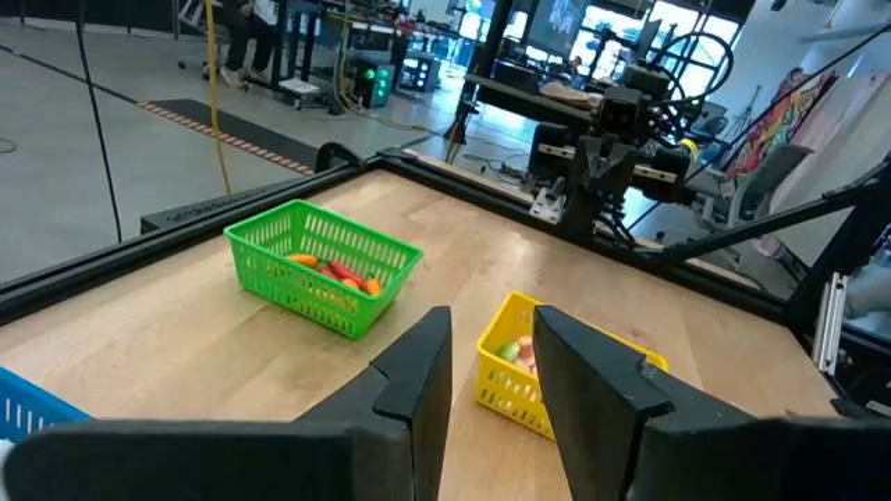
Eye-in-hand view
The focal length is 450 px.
How far in the gripper's pointing direction does the green basket at pixel x=295, y=228 lie beyond the fingertips (cm)?
Answer: About 36 cm
Q: Based on the wrist camera image, which vertical direction must the end effector shift to point directly at the yellow basket at pixel x=508, y=390?
Answer: Down
is the yellow basket at pixel x=508, y=390 left of the jaws
Answer: No
is the green basket at pixel x=295, y=228 more right than the gripper fingers
Answer: No
